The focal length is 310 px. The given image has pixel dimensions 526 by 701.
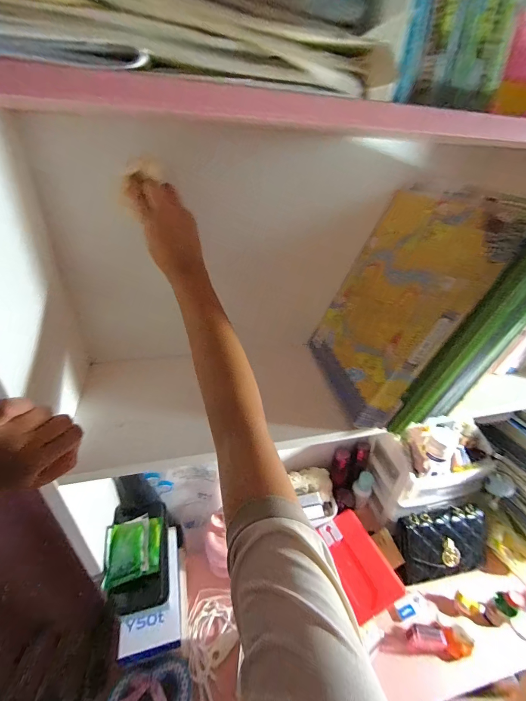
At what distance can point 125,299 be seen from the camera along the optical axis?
19.27 inches

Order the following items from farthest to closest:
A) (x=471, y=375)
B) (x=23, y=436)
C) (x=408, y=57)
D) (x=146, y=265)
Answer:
(x=146, y=265) > (x=471, y=375) > (x=23, y=436) > (x=408, y=57)

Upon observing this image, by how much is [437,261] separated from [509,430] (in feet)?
2.089

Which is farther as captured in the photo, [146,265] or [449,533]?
[449,533]

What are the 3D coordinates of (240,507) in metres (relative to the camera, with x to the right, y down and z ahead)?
(-0.018, 0.127, 0.253)

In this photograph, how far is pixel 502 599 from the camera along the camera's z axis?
2.084 ft

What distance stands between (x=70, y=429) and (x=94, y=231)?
0.274 m

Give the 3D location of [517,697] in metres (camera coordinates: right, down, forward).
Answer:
(0.422, 0.577, 0.518)

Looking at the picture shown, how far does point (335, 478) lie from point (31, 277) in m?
0.772

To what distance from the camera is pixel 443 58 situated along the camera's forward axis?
0.238 meters

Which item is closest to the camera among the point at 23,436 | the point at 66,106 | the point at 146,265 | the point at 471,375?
the point at 23,436

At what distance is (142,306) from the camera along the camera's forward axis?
1.656 ft

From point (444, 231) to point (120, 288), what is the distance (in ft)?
1.493

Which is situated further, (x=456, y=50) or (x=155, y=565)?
(x=155, y=565)

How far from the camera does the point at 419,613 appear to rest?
2.153 feet

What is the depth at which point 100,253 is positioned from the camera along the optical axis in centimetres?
44.9

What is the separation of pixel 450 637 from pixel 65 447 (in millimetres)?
804

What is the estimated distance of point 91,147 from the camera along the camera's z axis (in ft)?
1.262

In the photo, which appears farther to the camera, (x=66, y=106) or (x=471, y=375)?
(x=471, y=375)

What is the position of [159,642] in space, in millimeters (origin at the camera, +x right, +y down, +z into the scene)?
(-170, 481, 515)

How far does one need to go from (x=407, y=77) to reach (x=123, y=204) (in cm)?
37.0

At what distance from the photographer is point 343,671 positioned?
0.175m

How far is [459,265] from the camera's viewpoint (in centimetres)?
35.0
